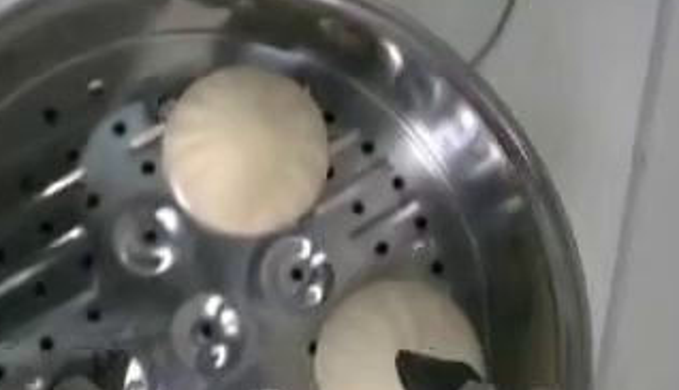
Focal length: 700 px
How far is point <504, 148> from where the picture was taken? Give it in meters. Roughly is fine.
0.30 meters

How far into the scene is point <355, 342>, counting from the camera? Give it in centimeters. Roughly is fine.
31 centimeters

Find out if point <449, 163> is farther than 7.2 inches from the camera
Yes

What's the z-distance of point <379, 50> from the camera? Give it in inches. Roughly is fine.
12 inches

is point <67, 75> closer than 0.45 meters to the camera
Yes

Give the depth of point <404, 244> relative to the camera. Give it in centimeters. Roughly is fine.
35 centimeters

